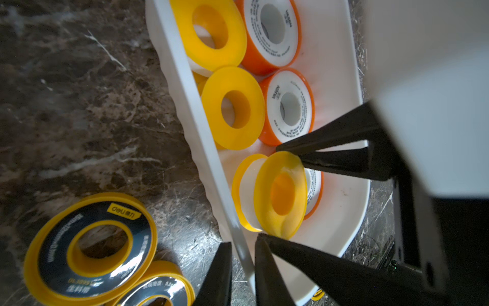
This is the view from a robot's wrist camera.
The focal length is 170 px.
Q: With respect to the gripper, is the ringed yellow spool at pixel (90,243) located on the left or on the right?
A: left
